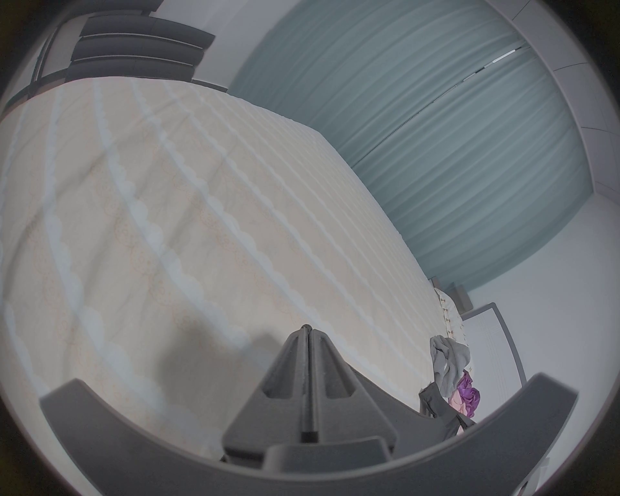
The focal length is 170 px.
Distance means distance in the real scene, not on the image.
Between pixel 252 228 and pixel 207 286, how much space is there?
0.293 feet

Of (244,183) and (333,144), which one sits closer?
(244,183)

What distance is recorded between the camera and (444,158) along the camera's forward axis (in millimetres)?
981

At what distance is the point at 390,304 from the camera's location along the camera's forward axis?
0.370 m

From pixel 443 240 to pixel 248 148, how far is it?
1.663m

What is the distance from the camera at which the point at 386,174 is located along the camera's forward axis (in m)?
1.222

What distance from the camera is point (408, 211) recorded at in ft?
4.229

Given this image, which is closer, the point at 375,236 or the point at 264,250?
the point at 264,250

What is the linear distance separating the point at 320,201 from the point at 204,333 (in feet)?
1.073

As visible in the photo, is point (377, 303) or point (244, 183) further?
point (377, 303)

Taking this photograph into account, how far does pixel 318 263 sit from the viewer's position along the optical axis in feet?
0.817

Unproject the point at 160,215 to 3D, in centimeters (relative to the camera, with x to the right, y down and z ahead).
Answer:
(-13.5, -3.0, 12.1)

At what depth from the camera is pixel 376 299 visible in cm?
32.7

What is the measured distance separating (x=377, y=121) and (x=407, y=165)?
41.6 centimetres

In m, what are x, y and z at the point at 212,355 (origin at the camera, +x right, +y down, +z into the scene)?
(-0.072, 0.081, 0.103)

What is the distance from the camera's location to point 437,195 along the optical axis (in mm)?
1133

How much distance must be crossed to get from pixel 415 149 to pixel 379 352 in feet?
4.658

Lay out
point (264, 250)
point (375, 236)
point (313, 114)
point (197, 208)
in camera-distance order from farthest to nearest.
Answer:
point (313, 114)
point (375, 236)
point (264, 250)
point (197, 208)

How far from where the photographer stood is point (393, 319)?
34.2 centimetres

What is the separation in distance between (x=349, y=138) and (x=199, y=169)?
1.363 m

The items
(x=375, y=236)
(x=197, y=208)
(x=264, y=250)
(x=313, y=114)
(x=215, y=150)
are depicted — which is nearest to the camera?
(x=197, y=208)

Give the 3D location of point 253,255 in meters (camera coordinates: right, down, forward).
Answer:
(-0.060, 0.008, 0.177)

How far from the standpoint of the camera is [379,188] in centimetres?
129.5
